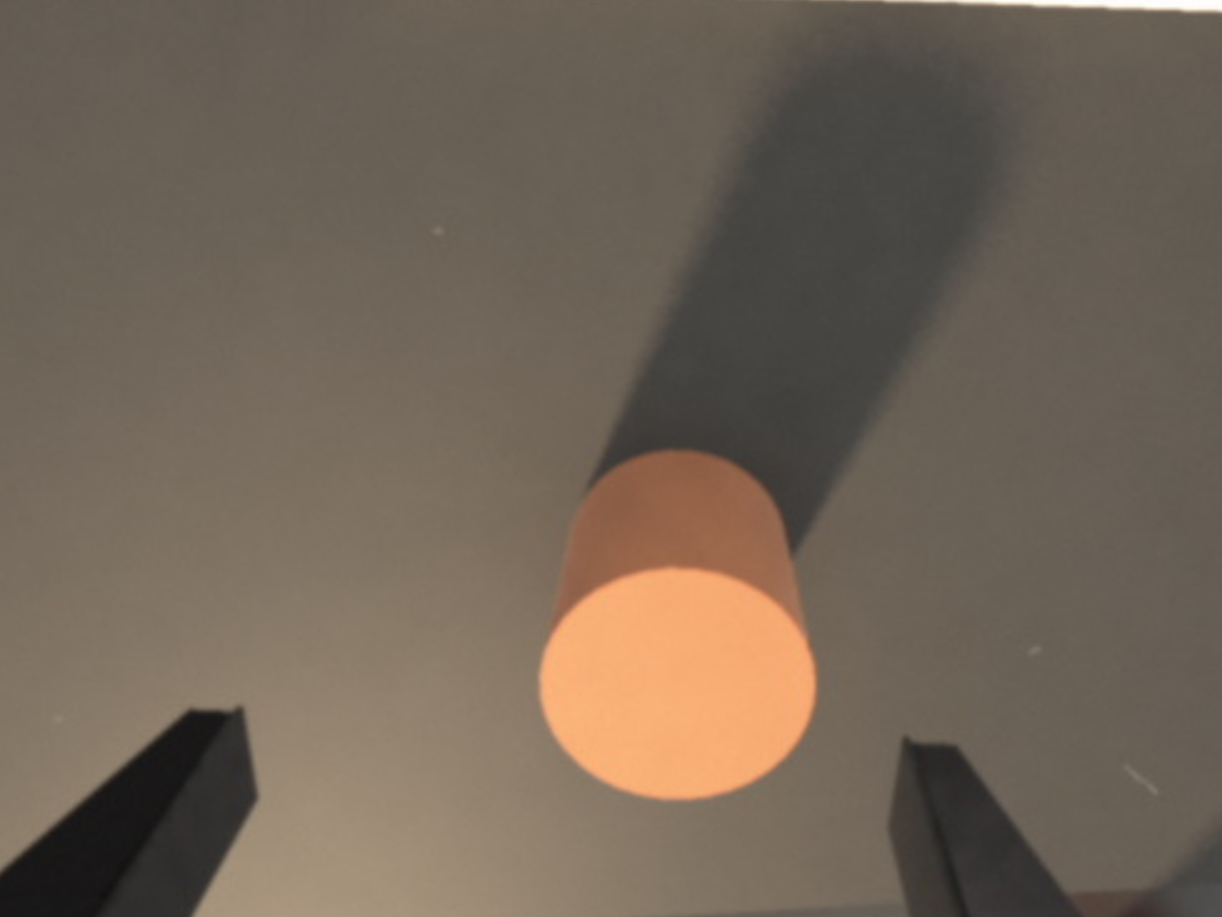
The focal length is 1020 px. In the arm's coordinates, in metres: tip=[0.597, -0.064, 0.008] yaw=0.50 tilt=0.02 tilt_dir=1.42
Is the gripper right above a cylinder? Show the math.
Cylinder: at (678, 630)
Where the gripper would land: (591, 631)
Offset right in the picture ≈ 0.013 m
Offset up in the picture ≈ 0.000 m
Picture right, in the arm's axes = (cos(yaw), sin(yaw)) = (cos(0.50), sin(0.50)) = (0.878, 0.479)
Picture up, in the arm's axes = (-sin(yaw), cos(yaw)) = (-0.479, 0.878)
Move = offset right × picture right + offset up × picture up = 0.013 × (0.878, 0.479) + 0.000 × (-0.479, 0.878) = (0.011, 0.006) m
Goal = tip + move = (0.597, -0.064) + (0.011, 0.006) = (0.608, -0.058) m
Distance to move = √(0.011² + 0.006²) = 0.013 m
Lined up (within 0.02 m)? 0.013 < 0.02, so yes
